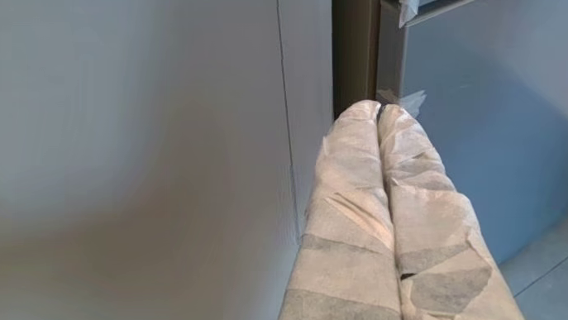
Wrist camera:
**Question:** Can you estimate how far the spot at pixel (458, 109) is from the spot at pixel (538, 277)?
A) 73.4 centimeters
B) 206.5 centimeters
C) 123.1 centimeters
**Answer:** A

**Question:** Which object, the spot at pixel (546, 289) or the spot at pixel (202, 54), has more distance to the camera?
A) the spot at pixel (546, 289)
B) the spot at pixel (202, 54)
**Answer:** A

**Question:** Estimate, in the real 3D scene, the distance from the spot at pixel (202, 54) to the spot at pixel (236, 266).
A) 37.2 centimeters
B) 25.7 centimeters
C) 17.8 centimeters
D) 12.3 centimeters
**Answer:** A

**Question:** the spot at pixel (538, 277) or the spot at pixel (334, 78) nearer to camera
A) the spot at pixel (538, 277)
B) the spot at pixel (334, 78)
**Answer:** B

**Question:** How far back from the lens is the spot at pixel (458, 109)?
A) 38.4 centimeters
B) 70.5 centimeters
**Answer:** B

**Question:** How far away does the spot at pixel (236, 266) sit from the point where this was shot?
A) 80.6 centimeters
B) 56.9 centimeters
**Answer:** A

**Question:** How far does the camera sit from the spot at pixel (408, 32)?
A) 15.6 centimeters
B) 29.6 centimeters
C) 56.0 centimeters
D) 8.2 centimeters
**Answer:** C

